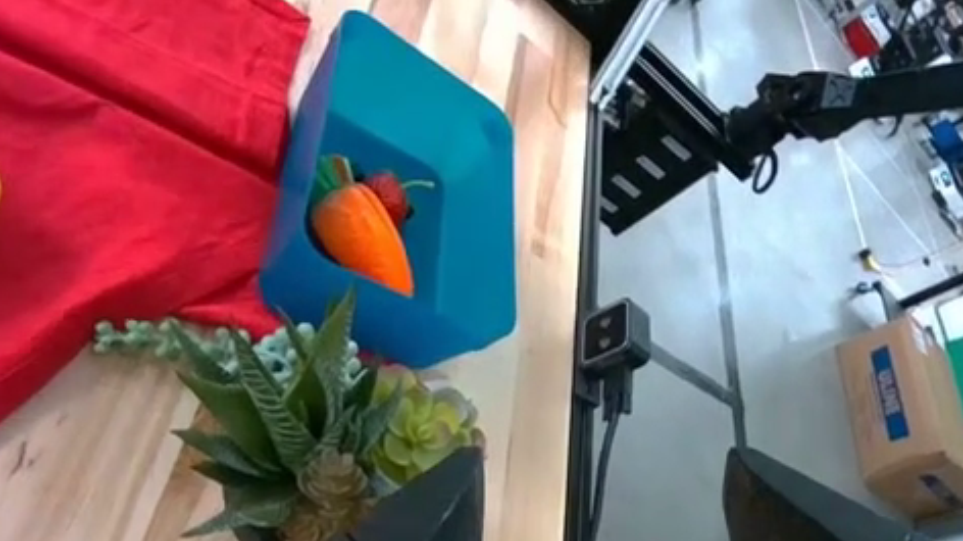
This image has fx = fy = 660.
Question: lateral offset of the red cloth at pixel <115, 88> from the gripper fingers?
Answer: 232 mm to the left

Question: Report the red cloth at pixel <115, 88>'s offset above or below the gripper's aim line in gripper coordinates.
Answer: 75 mm up

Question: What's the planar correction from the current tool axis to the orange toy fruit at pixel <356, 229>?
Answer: 121 mm to the left, then 3 mm up

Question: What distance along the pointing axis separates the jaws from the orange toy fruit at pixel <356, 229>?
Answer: 267 mm

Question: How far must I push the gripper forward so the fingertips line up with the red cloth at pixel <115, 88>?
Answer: 259 mm

